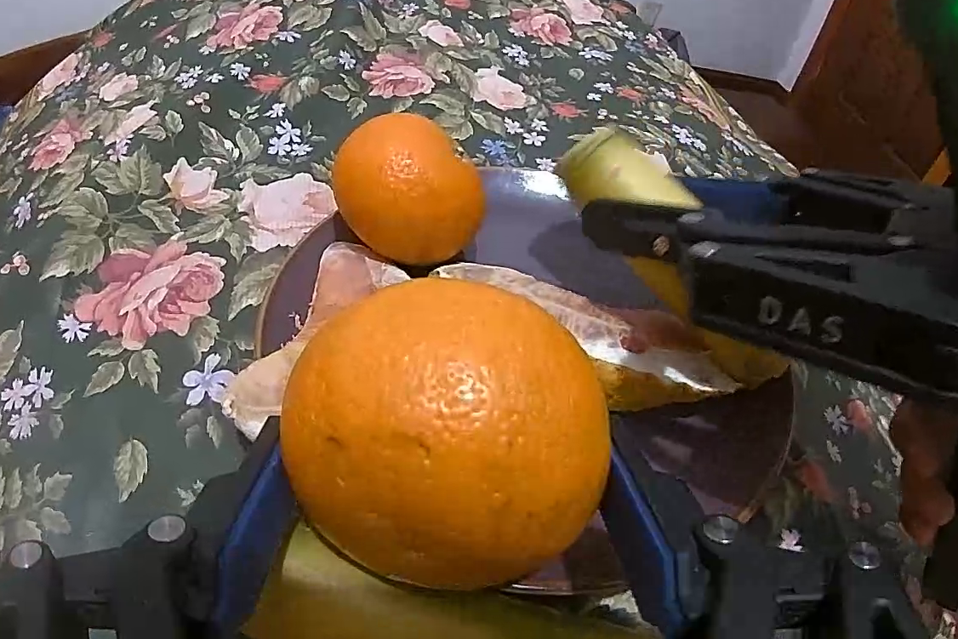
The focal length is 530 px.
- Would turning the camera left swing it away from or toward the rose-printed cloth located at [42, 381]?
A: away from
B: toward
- B
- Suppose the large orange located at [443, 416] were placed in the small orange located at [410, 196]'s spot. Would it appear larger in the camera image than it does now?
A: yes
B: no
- B
